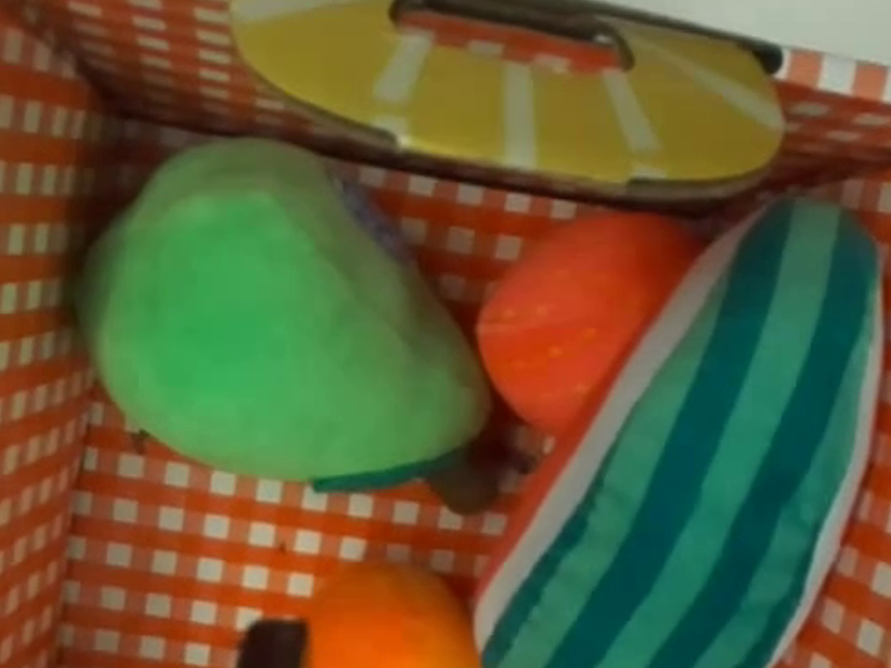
Q: Does hugging the right side of the frame give less or more clearance from the box at pixel (57, 564) than hugging the left side?
A: More.
Q: In an upside-down mirrored copy of this picture, flipped only top to bottom, which half holds the green plushie: right or left?
A: Left.
